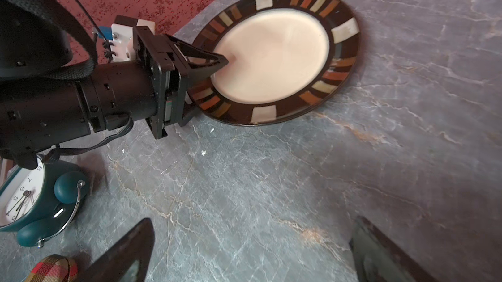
left or right from the gripper to the teal clock at pixel (33, 208) = Left.
alignment offset from the tool axis to the plate at pixel (286, 35) = Right by 0.055 metres; up by 0.047 metres.
fingers to the teal clock at pixel (33, 208) forward along the approach axis = 0.105 metres.
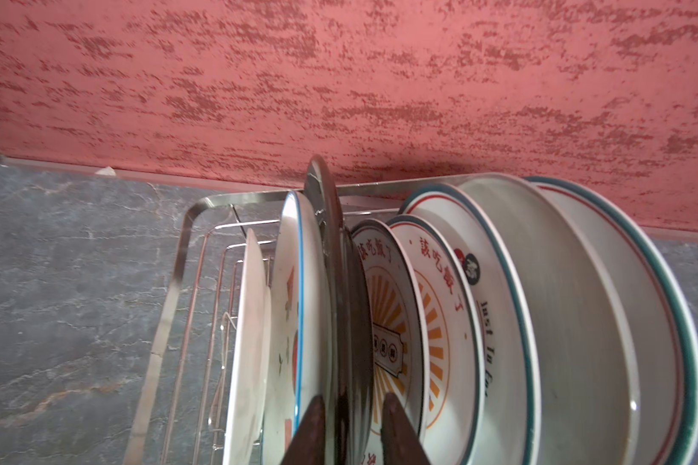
left or right from the gripper to the plate at pixel (663, 329) = Right.
fingers to the plate at pixel (663, 329) forward along the approach axis = 0.032 metres.
